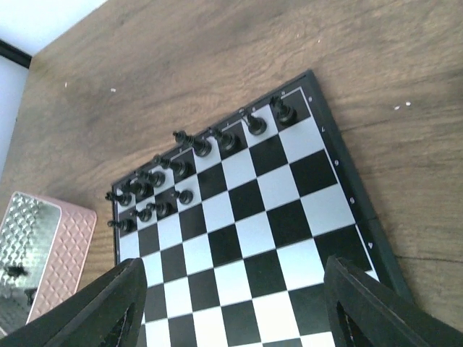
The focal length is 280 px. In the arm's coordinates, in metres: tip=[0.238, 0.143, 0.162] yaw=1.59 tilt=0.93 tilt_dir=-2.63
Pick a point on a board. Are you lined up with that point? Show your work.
Board: pixel (235, 258)
Going straight down, the gripper lands at: (340, 274)
Error right in the picture ≈ -0.082 m
Error up in the picture ≈ 0.014 m
Picture right, in the arm's axes = (cos(yaw), sin(yaw)) = (cos(1.59), sin(1.59)) = (-0.019, 1.000)
Picture up, in the arm's axes = (-sin(yaw), cos(yaw)) = (-1.000, -0.019)
Move = error right × picture right + error up × picture up = -0.082 × (-0.019, 1.000) + 0.014 × (-1.000, -0.019) = (-0.012, -0.082) m
New position = tip + move = (0.238, 0.143) + (-0.012, -0.082) = (0.226, 0.061) m
Distance to move = √((-0.012)² + (-0.082)²) = 0.083 m
Lined up (within 0.02 m)? 0.083 ≥ 0.02, so no
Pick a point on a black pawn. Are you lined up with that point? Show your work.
Black pawn: pixel (201, 146)
Going straight down, the gripper lands at: (340, 274)
Error right in the picture ≈ -0.111 m
Error up in the picture ≈ 0.121 m
Picture right, in the arm's axes = (cos(yaw), sin(yaw)) = (cos(1.59), sin(1.59)) = (-0.019, 1.000)
Picture up, in the arm's axes = (-sin(yaw), cos(yaw)) = (-1.000, -0.019)
Move = error right × picture right + error up × picture up = -0.111 × (-0.019, 1.000) + 0.121 × (-1.000, -0.019) = (-0.119, -0.113) m
New position = tip + move = (0.238, 0.143) + (-0.119, -0.113) = (0.119, 0.030) m
Distance to move = √((-0.119)² + (-0.113)²) = 0.164 m
Lined up (within 0.02 m)? 0.164 ≥ 0.02, so no
